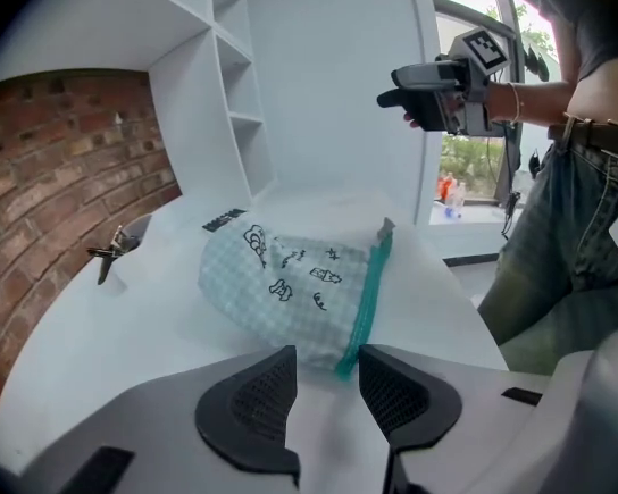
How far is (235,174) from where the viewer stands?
44.3 centimetres

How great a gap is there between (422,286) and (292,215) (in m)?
0.28

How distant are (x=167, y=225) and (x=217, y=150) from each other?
245 millimetres

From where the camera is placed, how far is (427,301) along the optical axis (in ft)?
0.44

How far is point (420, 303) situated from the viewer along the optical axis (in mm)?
134

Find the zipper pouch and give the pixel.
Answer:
(286, 278)

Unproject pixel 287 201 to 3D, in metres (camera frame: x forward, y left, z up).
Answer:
(0.452, 0.056, 0.120)

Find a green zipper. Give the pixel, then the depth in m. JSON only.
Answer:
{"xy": [366, 295], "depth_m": 0.139}

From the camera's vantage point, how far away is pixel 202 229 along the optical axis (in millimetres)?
381

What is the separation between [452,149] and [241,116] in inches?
60.34

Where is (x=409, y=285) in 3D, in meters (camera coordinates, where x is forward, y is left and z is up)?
(0.154, -0.102, -0.038)

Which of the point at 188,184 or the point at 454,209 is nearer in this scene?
the point at 188,184

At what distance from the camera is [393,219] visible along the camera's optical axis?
10.97 inches

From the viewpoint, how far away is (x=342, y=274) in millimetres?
163

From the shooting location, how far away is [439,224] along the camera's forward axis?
0.92 meters

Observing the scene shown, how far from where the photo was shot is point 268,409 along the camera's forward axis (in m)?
0.07

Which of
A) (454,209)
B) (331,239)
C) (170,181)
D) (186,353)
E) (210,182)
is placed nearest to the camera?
(186,353)

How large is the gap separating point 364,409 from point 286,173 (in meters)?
0.86

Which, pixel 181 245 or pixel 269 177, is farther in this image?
pixel 269 177
